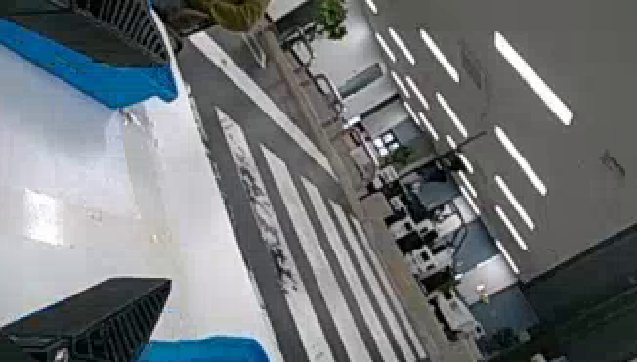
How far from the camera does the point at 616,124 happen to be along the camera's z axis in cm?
346.6

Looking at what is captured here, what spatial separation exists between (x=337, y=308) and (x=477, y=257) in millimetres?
6673

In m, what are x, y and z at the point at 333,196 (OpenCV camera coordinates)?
(0.211, 0.222, 6.168)

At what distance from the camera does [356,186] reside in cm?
771.4

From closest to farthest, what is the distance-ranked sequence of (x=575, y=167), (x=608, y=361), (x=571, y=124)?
1. (x=608, y=361)
2. (x=571, y=124)
3. (x=575, y=167)

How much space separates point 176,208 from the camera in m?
0.548

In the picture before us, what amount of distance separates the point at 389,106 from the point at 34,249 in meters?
7.632

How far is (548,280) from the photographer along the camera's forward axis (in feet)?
4.937

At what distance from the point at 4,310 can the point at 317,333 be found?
9.020 feet

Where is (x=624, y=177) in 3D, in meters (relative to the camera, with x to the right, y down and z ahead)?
(2.773, -0.037, 3.813)

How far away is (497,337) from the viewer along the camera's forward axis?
10333mm

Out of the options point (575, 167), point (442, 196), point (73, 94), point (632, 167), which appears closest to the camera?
point (73, 94)

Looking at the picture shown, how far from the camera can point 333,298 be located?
3.579m

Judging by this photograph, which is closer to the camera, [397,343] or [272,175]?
[272,175]

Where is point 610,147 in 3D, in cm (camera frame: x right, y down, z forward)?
(261.5, -29.9, 375.9)

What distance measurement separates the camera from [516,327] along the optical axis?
10.340 meters

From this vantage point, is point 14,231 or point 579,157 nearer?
point 14,231

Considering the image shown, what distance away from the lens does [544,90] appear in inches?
166.76

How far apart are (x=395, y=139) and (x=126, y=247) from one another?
24.746ft

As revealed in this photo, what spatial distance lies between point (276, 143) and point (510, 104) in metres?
3.058

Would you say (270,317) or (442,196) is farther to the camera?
(442,196)

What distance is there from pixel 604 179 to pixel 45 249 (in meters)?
4.946

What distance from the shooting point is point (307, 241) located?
379.8 centimetres
